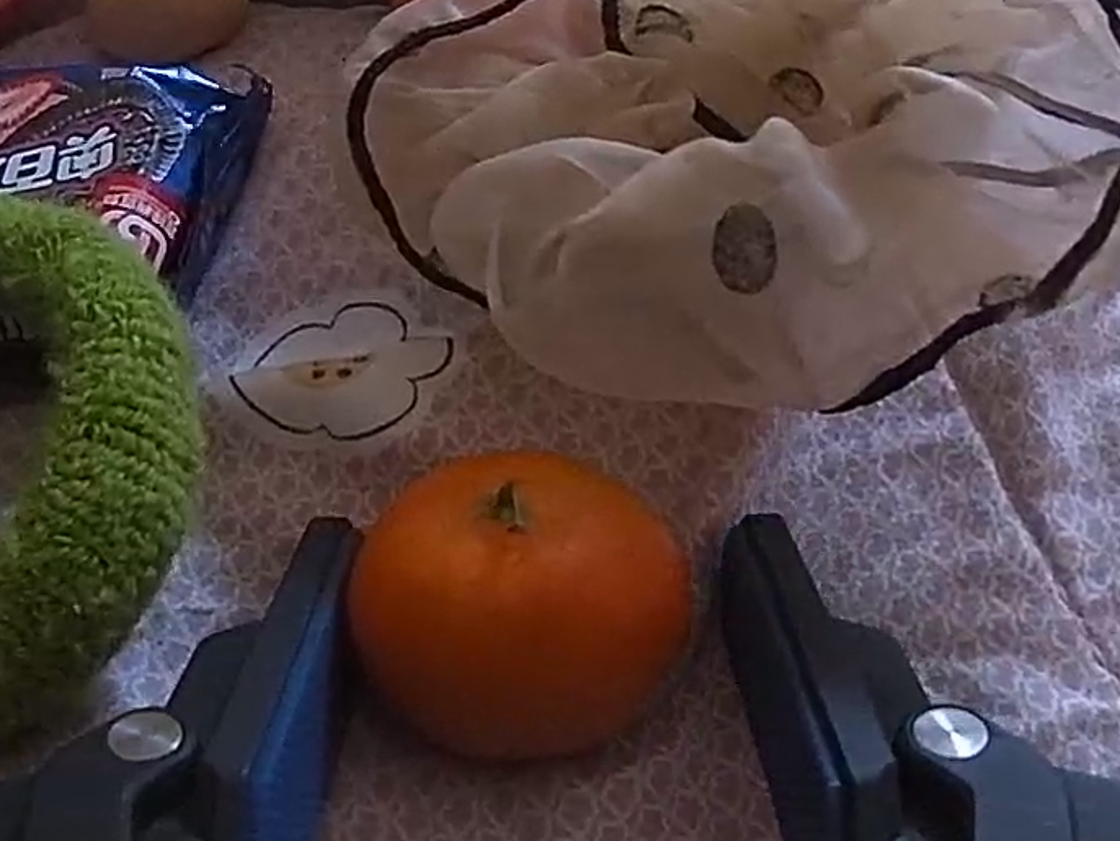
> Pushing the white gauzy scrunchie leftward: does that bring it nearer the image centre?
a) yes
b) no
a
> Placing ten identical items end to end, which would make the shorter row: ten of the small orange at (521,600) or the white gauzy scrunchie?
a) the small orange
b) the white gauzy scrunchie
a
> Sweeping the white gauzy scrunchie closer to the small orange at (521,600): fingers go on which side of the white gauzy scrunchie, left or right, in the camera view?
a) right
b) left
a
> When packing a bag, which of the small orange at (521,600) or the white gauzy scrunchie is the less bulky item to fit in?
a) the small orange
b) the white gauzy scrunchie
a
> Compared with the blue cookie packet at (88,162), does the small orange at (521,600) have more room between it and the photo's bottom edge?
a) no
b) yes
a
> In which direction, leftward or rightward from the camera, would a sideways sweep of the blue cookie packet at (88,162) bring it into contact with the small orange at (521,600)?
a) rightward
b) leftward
a
